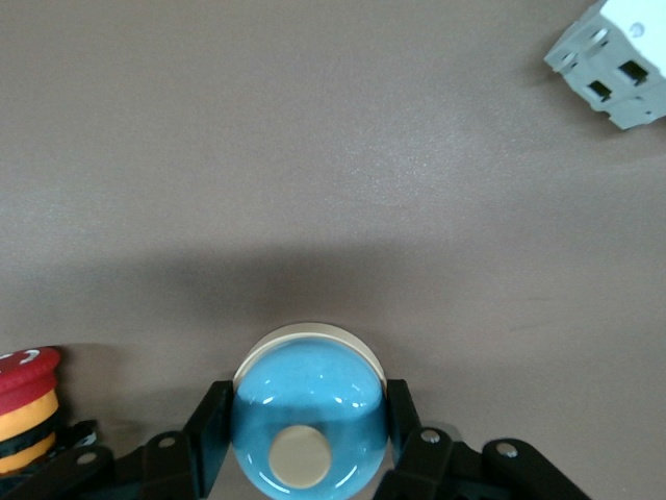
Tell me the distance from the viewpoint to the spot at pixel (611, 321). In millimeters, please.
Around 160 millimeters
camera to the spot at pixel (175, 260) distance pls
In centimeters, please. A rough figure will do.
Around 16 centimeters
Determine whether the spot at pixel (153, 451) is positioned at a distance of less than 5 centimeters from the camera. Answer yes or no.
No
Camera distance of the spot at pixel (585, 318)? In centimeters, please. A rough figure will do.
Around 16 centimeters
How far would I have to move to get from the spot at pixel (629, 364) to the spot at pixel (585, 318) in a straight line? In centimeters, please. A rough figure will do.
Around 3 centimeters
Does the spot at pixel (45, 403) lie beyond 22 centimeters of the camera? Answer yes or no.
No
